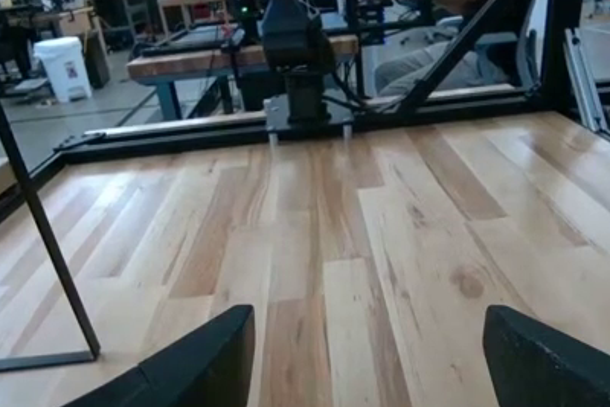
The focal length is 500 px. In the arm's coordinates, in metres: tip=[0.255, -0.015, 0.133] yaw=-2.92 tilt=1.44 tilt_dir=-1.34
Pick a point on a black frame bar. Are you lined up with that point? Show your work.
Black frame bar: pixel (34, 362)
Where the gripper would land, going straight down: below the picture
Error right in the picture ≈ -0.236 m
Error up in the picture ≈ 0.179 m
Picture right, in the arm's axes = (cos(yaw), sin(yaw)) = (cos(-2.92), sin(-2.92)) = (-0.976, -0.220)
Picture up, in the arm's axes = (-sin(yaw), cos(yaw)) = (0.220, -0.976)
Move = error right × picture right + error up × picture up = -0.236 × (-0.976, -0.220) + 0.179 × (0.220, -0.976) = (0.270, -0.123) m
Goal = tip + move = (0.255, -0.015) + (0.270, -0.123) = (0.525, -0.138) m
Distance to move = √(0.270² + (-0.123)²) = 0.297 m
Lined up (within 0.02 m)? 0.297 ≥ 0.02, so no
